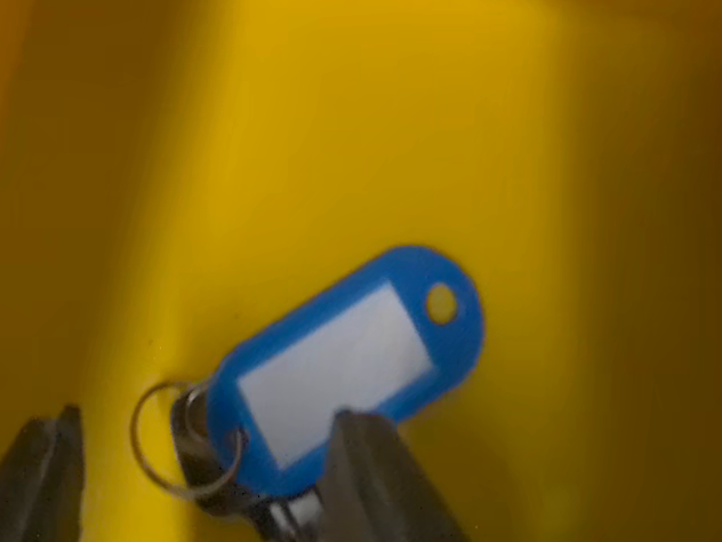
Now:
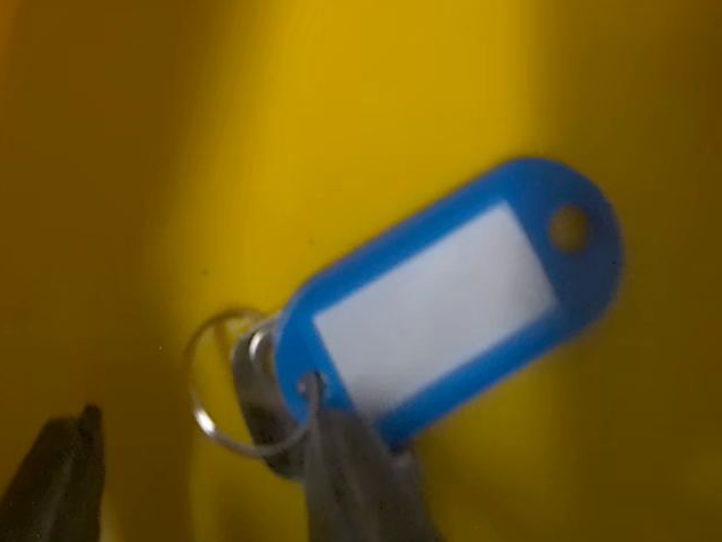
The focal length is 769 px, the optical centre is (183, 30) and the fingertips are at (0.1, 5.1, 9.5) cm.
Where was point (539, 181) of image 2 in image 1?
[417, 264]
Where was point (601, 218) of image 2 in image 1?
[466, 295]
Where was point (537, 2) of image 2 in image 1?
[419, 108]
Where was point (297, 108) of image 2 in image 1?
[227, 198]
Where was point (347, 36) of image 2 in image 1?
[267, 139]
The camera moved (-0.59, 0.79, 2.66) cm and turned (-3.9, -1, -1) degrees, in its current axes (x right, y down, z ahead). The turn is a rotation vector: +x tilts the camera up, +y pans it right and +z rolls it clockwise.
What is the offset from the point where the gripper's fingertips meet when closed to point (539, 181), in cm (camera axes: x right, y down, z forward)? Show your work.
In image 1: (417, 264)
Lens distortion: small
Without the rotation = (417, 264) rotated by (3.9, 1, 1) degrees = (424, 213)
Shift in x = 424 - 539 = -115 px
Pixels from centre = 424 - 183 = 241 px
Depth = (focal length * move right - pixels from centre * move ahead) / shift = (769 * (-0.59) - 241 * 2.66) / (-115) = (-453.71 - 641.06) / (-115) = -1094.77 / (-115) = 9.5 cm
Right of the camera ~ 4.4 cm
Down from the camera ~ 1.7 cm
Offset = (right, down, depth) - fingertips = (4.4, 1.7, 9.5) - (0.1, 5.1, 9.5) = (4.3, -3.4, 0.0) cm
Between the fingers? no
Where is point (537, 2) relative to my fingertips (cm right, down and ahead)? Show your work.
In image 1: (419, 108)
Lens distortion: small
Without the rotation = (419, 108) rotated by (3.9, 1, 1) degrees = (432, 60)
Shift in x = 432 - 537 = -105 px
Pixels from centre = 432 - 183 = 249 px
Depth = (focal length * move right - pixels from centre * move ahead) / shift = (769 * (-0.59) - 249 * 2.66) / (-105) = (-453.71 - 662.34) / (-105) = -1116.05 / (-105) = 10.6 cm
Right of the camera = (x - centre x) * depth / focal length = (537 - 183) * 10.6 / 769 = 4.9 cm
Down from the camera = (y - centre y) * depth / focal length = (2 - 30) * 10.6 / 769 = -0.4 cm
Offset = (right, down, depth) - fingertips = (4.9, -0.4, 10.6) - (0.1, 5.1, 9.5) = (4.8, -5.5, 1.1) cm
Between the fingers? no
